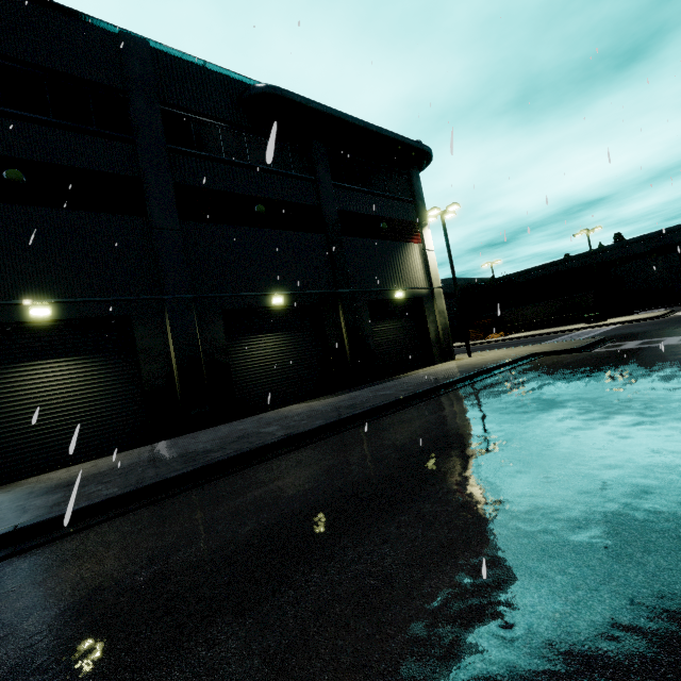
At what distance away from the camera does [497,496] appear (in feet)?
13.8

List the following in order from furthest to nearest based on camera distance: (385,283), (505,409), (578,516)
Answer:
(385,283), (505,409), (578,516)

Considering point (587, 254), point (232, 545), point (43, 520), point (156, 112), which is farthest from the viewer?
point (587, 254)

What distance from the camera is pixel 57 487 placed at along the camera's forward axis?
7617 mm

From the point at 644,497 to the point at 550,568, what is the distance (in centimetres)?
167

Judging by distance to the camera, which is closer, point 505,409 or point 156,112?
point 505,409

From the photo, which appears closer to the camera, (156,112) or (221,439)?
(221,439)

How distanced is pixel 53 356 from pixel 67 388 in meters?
1.05

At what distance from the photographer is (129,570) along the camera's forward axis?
404 centimetres

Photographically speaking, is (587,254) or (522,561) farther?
(587,254)

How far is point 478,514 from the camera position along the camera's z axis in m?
3.87

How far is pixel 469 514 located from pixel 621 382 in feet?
25.4

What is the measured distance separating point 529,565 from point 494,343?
3963 cm

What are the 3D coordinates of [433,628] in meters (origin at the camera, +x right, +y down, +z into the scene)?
(0.68, 2.09, 2.47)

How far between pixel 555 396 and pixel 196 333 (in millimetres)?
11628

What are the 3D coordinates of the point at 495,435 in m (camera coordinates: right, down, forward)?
(2.96, 1.82, 6.50)

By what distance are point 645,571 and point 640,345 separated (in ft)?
55.2

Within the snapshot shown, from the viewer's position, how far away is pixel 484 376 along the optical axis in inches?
553

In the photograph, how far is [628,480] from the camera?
4004 mm

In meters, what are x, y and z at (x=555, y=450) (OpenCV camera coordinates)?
(3.33, 1.70, 5.27)

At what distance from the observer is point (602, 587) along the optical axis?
255 cm

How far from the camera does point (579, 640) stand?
2184 mm

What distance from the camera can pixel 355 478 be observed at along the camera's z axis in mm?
5641
